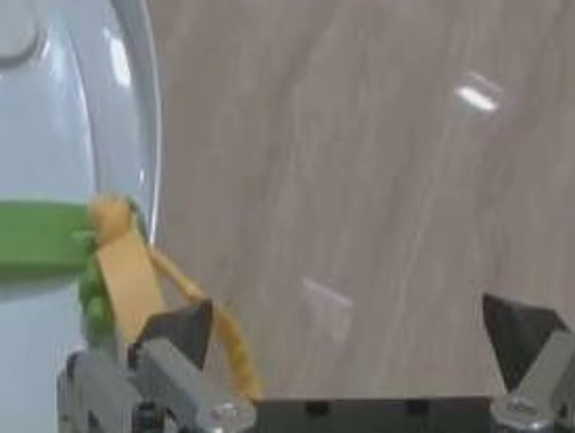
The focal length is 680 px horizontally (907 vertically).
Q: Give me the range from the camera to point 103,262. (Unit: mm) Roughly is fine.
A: 263 mm.
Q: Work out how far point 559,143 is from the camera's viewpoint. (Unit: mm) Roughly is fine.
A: 625 mm.
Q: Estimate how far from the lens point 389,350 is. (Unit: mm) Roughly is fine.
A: 612 mm.
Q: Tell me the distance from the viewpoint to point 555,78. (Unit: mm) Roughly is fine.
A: 629 mm.
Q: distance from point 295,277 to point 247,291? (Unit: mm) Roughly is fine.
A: 44 mm.
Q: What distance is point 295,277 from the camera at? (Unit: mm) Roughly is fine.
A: 614 mm.
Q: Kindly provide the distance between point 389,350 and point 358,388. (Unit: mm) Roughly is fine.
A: 37 mm.
